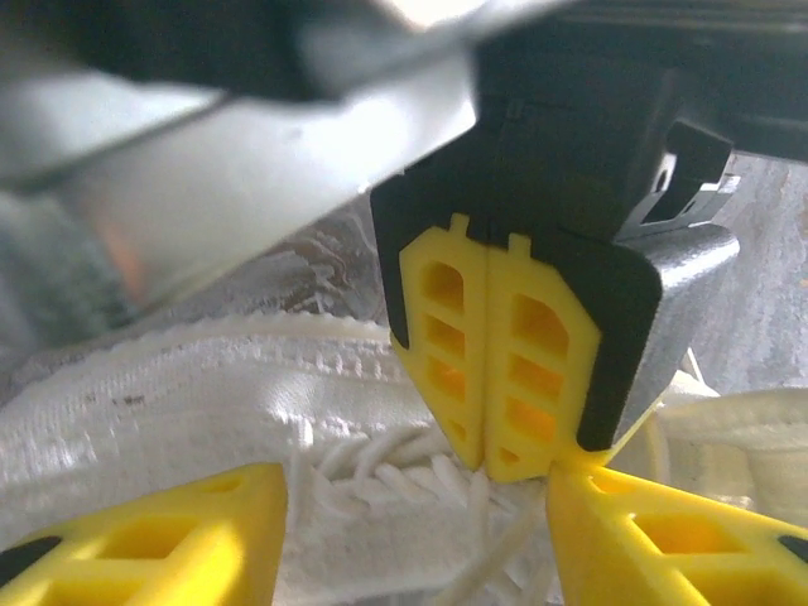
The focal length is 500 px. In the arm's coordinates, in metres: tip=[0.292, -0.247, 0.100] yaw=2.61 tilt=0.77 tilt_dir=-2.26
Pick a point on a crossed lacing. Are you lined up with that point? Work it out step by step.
Crossed lacing: pixel (379, 474)
Going straight down, the gripper lands at: (397, 482)
Offset right in the picture ≈ -0.005 m
Offset up in the picture ≈ 0.002 m
Picture right, in the arm's axes = (cos(yaw), sin(yaw)) = (cos(2.61), sin(2.61)) = (-0.862, 0.507)
Picture up, in the arm's axes = (-sin(yaw), cos(yaw)) = (-0.507, -0.862)
Move = offset right * picture right + offset up * picture up = -0.005 * (-0.862, 0.507) + 0.002 * (-0.507, -0.862) = (0.003, -0.004) m
Target = tip + move = (0.292, -0.247) + (0.003, -0.004) = (0.295, -0.251) m
Distance to move = sqrt(0.003^2 + (-0.004)^2) = 0.005 m
Lined up (within 0.02 m)? 0.005 < 0.02, so yes
